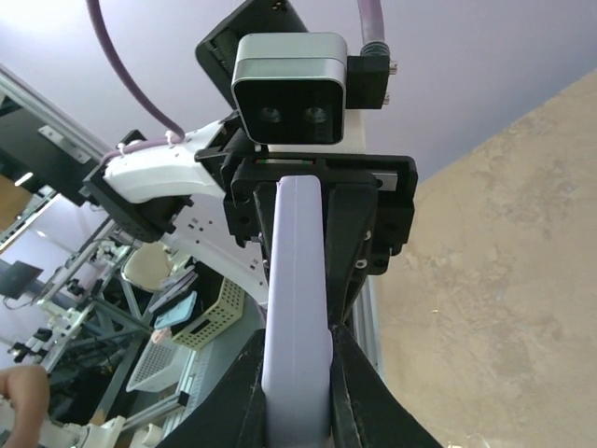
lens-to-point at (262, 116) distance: 6.1 inches.
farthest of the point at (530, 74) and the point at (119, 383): The point at (119, 383).
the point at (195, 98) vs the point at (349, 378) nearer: The point at (349, 378).
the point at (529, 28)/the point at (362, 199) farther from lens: The point at (529, 28).
